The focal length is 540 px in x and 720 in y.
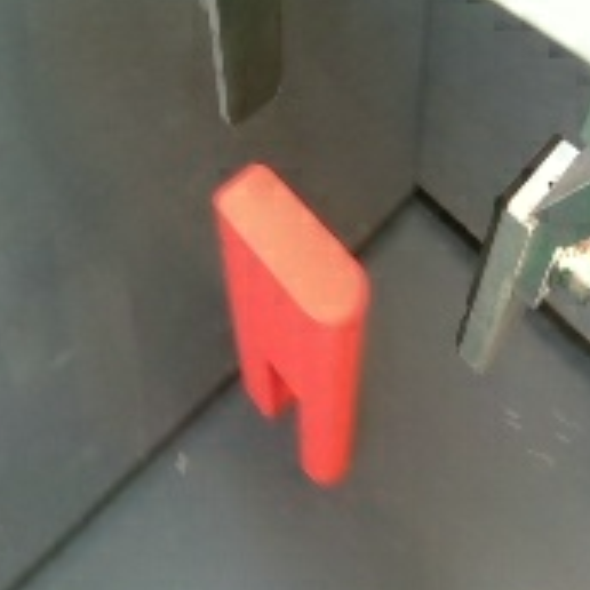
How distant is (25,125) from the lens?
22.5cm

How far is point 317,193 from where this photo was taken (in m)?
0.293

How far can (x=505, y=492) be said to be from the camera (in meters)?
0.249

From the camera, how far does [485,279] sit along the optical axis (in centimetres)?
11.6

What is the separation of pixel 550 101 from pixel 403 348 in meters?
0.129

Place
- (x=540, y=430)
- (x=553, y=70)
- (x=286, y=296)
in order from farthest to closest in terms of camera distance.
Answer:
(x=553, y=70) > (x=540, y=430) > (x=286, y=296)

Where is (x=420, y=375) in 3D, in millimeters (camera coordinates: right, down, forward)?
(66, 32, 280)

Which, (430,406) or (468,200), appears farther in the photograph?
(468,200)

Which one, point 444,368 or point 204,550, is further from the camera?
point 444,368

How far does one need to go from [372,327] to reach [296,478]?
7.7 cm

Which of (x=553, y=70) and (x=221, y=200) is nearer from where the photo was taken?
(x=221, y=200)

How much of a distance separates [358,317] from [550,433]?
14.4 cm

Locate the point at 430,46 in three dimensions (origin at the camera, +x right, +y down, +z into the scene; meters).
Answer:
(0.083, -0.114, 0.327)

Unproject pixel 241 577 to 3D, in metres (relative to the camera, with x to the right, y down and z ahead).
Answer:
(-0.023, 0.094, 0.236)

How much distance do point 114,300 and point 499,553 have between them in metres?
0.193

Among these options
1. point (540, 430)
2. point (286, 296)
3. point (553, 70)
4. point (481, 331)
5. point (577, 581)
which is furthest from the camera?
point (553, 70)

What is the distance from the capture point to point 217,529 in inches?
9.69

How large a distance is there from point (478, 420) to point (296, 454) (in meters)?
0.093

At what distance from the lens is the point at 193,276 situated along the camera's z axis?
26.1cm

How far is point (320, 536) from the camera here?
0.798ft

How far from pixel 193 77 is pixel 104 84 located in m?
0.041

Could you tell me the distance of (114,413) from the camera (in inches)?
9.70

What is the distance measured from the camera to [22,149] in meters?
0.225
